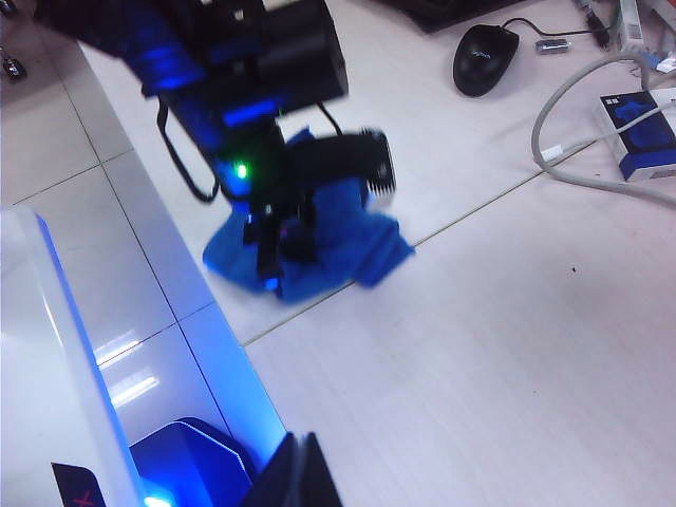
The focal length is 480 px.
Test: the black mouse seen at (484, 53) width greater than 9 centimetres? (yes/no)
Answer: No.
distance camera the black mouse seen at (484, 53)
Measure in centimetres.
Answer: 53 centimetres.
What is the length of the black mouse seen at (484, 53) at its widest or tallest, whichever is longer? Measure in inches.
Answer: 4 inches.
